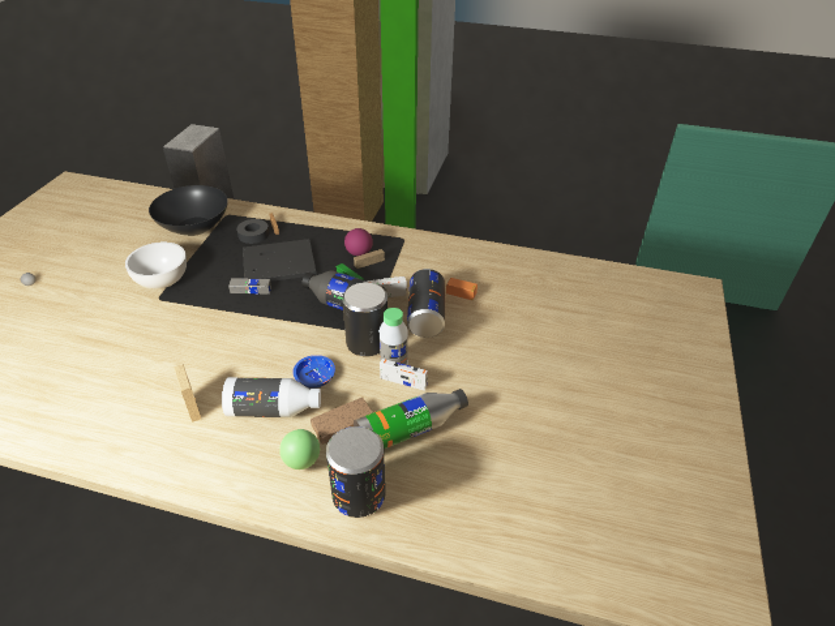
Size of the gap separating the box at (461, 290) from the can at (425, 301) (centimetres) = 1 cm
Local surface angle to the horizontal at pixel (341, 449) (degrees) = 0 deg
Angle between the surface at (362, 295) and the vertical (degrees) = 90 deg
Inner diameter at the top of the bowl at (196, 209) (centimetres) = 16 cm
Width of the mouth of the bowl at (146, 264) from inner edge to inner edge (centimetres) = 10 cm
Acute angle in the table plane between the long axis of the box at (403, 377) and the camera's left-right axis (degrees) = 20 deg
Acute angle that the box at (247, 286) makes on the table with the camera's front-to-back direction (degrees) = 89 deg
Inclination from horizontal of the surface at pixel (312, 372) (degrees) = 1 deg
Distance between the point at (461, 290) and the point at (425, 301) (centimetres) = 12 cm
